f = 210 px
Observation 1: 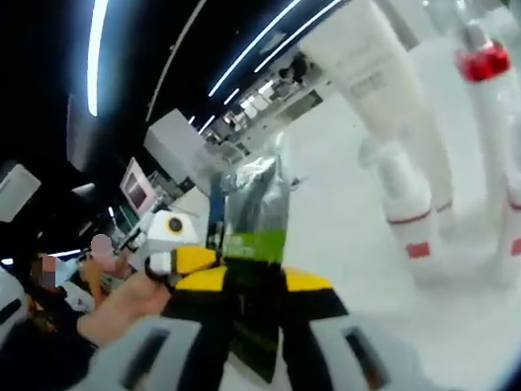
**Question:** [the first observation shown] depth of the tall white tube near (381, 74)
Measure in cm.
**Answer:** That's 8.7 cm.

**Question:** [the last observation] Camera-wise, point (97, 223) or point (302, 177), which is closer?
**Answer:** Closer: point (302, 177)

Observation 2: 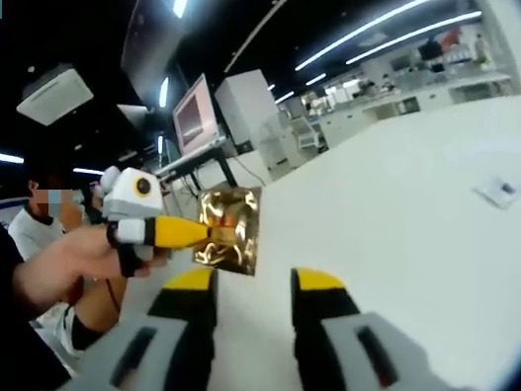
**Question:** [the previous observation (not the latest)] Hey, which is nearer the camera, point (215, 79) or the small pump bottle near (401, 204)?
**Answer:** The small pump bottle near (401, 204) is in front.

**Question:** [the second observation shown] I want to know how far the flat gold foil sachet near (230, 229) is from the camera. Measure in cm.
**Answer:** 15.1 cm.

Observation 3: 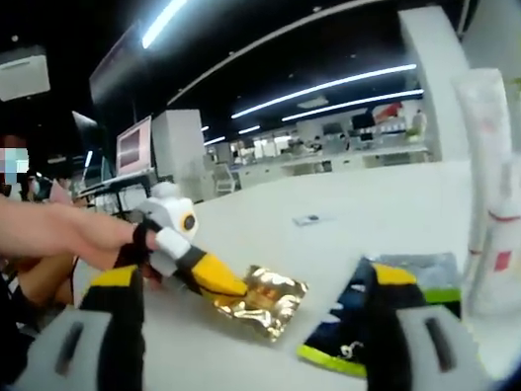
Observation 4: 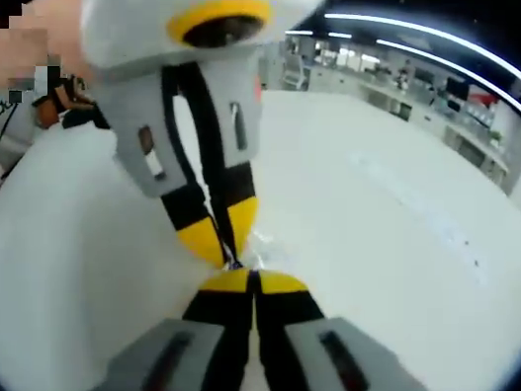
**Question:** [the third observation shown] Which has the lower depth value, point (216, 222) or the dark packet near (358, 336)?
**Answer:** The dark packet near (358, 336), by the look of it.

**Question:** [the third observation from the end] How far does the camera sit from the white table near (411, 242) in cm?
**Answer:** It's 16.2 cm away.

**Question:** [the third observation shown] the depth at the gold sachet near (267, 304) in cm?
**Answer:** Roughly 15.5 cm from the viewpoint.

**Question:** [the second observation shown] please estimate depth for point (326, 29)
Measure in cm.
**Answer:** It's 316.7 cm away.

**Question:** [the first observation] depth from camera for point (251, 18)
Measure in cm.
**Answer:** Around 296.1 cm.

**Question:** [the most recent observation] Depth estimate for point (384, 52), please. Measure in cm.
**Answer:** I'd estimate 319.2 cm.

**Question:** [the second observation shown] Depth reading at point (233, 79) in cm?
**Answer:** Close to 430.8 cm.

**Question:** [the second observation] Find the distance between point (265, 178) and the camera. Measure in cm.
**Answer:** Roughly 215.9 cm from the viewpoint.

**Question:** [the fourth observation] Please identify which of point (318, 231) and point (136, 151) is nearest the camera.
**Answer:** Point (136, 151) is nearer the lens.

